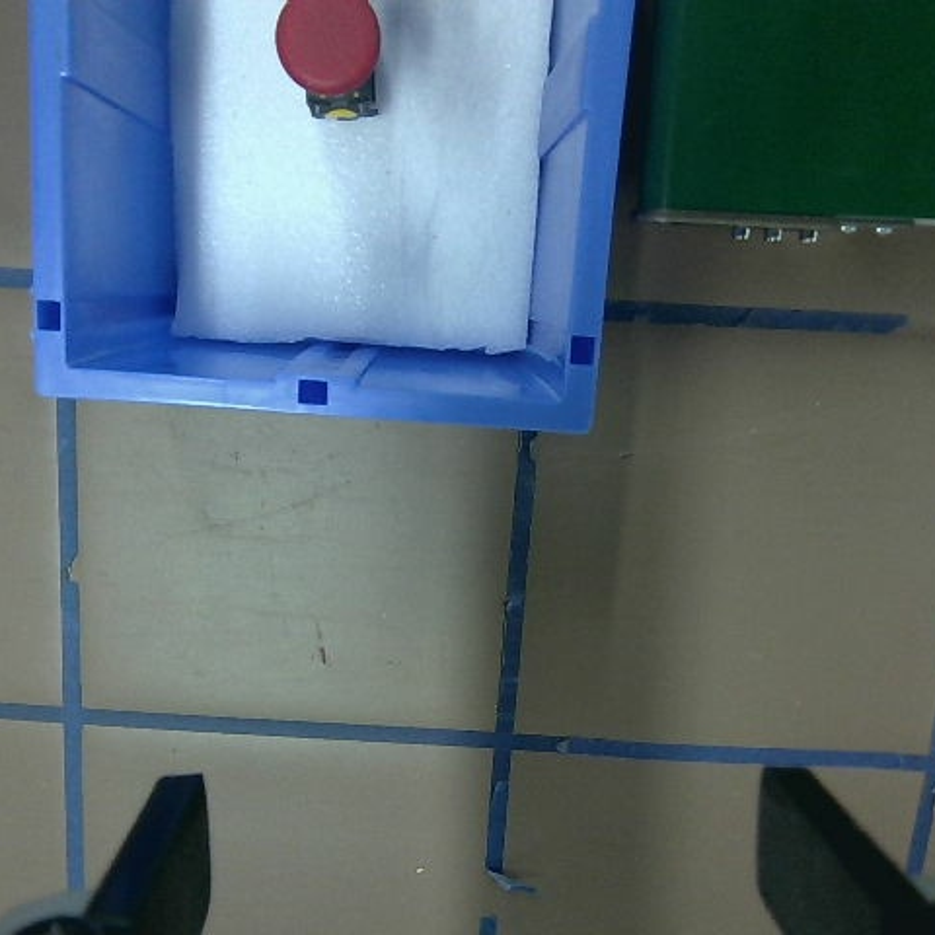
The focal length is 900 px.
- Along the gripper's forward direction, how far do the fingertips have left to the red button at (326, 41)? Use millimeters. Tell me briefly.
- Estimated 188 mm.
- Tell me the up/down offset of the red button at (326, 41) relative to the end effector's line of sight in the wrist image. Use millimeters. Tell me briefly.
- Go 192 mm up.
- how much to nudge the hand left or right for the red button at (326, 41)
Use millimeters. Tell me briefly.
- About 43 mm to the left.
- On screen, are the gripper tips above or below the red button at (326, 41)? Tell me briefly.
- The gripper tips appear below the red button at (326, 41) in the photo.
